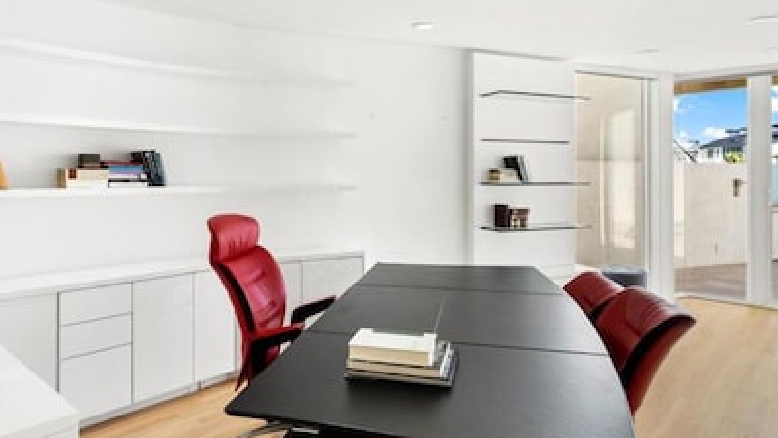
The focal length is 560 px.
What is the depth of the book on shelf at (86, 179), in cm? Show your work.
Edges: (56, 178), (109, 178)
True size: about 31.4 cm
Size in pixels = 109 - 56 = 53 px
Distance from the camera = focal length * true size / size in pixels = 560 * 31.4 / 53 = 331.8 cm
